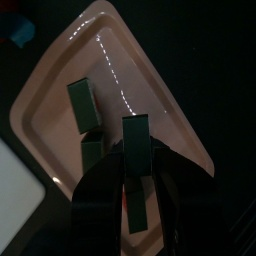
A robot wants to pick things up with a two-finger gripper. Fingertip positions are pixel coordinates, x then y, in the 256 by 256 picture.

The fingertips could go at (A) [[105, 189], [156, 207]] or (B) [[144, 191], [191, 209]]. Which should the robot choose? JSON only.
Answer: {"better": "A", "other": "finger_hits_object"}

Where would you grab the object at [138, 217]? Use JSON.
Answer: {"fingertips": [[113, 193], [151, 186]]}

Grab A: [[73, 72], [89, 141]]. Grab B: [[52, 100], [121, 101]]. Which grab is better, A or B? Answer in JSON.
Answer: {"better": "B", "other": "blocked"}

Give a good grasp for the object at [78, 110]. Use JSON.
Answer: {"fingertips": [[68, 113], [107, 97]]}

